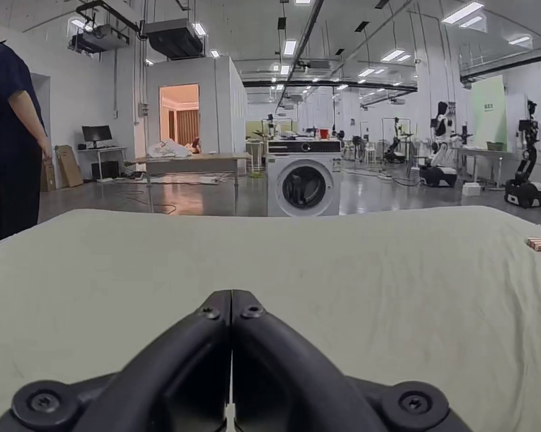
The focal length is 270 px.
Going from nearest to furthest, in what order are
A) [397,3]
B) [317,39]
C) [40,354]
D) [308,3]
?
[40,354] < [308,3] < [397,3] < [317,39]

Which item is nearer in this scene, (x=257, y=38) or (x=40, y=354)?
(x=40, y=354)

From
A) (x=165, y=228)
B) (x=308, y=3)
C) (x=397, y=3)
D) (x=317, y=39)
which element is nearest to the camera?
(x=165, y=228)

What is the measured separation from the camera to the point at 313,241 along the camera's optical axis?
797mm

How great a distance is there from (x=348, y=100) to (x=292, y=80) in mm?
1861

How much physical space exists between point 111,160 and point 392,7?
9582mm

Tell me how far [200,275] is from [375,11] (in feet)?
31.981

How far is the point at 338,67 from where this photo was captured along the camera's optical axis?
24.752ft

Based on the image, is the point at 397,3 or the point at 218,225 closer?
the point at 218,225

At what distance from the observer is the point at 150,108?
6.321 metres

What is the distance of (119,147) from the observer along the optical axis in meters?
5.586

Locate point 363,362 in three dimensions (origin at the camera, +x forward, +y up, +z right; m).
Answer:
(0.347, -0.216, 0.140)

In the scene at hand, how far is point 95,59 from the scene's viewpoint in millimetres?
4811

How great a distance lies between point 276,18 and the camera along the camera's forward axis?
728.8 centimetres

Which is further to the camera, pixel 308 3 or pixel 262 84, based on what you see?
pixel 262 84

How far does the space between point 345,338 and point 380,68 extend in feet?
30.305

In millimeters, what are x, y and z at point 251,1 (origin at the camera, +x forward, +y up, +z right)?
(6218, 6387, -344)

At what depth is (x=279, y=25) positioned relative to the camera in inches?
297.09

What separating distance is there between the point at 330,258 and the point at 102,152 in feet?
21.659

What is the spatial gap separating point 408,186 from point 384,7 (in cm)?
629.6

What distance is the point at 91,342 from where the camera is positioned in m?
0.332

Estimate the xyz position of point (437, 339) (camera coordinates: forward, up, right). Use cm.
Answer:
(36.7, -21.1, 28.0)

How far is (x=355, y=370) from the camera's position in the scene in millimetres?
335
